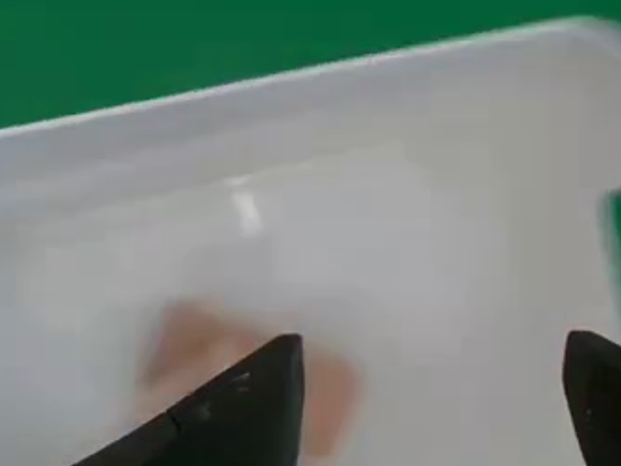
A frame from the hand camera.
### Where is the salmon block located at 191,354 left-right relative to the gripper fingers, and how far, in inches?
left 2.7

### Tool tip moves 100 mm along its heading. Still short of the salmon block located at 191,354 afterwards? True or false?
false

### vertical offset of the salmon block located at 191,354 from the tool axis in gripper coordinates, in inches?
down 1.5

